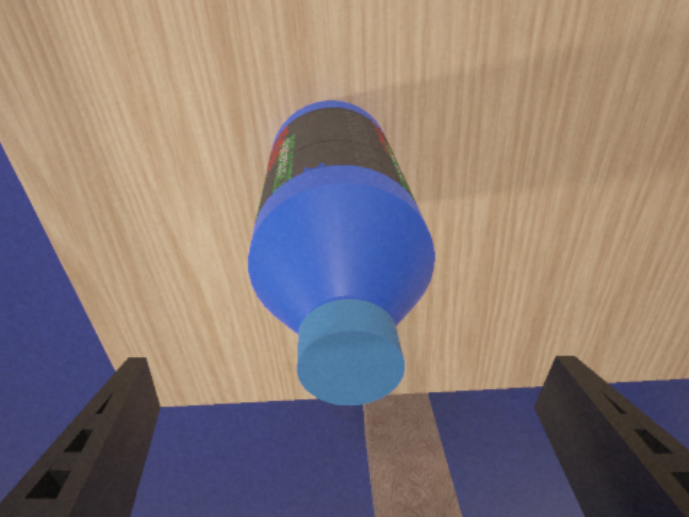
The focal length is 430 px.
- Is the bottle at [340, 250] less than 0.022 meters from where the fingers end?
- No
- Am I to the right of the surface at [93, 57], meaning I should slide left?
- Yes
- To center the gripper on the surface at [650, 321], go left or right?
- Right
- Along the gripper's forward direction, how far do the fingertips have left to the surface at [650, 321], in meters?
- 0.171 meters
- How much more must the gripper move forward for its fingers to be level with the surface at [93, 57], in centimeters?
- 17.7 centimeters
